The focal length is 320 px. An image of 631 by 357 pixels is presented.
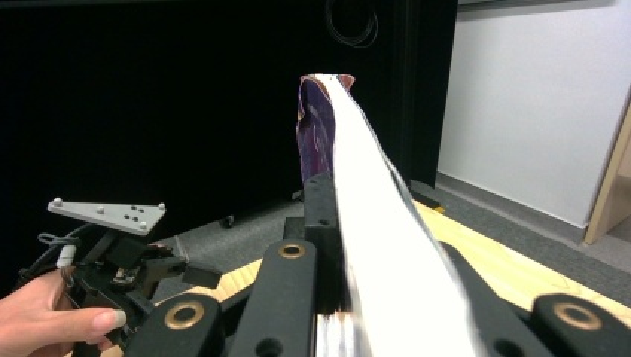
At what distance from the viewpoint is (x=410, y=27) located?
1.34 metres

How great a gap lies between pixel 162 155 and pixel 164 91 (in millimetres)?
240

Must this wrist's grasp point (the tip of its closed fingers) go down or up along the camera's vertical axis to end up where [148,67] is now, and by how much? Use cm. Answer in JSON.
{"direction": "up", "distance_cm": 37.3}

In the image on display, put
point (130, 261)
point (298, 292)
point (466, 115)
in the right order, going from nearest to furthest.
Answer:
point (298, 292) < point (130, 261) < point (466, 115)

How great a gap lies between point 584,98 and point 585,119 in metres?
0.08

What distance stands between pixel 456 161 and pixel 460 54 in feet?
1.77

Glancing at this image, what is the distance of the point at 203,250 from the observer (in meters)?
1.50

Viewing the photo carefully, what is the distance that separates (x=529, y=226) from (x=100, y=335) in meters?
1.68

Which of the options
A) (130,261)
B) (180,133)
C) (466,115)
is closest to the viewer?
(130,261)

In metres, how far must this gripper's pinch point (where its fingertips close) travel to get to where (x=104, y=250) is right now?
0.24

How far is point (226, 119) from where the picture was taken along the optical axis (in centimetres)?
129.5

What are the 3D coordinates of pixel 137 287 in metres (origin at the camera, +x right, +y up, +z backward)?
(-0.158, -0.098, -0.287)

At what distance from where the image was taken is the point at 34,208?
3.443 feet

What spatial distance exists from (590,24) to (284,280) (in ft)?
4.89

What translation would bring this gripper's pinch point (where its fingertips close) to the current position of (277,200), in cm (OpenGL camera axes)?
(-22.1, -11.9, -176.5)

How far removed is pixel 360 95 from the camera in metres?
1.55

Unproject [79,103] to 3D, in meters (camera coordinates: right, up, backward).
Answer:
(-0.731, 0.234, -0.999)

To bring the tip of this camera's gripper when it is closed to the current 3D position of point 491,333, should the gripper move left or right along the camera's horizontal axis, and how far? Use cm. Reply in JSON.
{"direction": "right", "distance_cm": 2.0}

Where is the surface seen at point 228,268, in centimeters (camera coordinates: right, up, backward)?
(-36.4, -38.3, -137.1)

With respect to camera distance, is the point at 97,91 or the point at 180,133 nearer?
the point at 97,91

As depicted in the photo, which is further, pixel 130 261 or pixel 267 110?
pixel 267 110

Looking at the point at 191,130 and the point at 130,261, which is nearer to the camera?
the point at 130,261

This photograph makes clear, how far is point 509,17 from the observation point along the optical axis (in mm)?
1280

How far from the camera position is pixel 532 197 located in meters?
1.44

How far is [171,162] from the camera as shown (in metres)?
1.24

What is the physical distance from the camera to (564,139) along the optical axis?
1.25 m

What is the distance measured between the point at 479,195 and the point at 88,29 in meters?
1.75
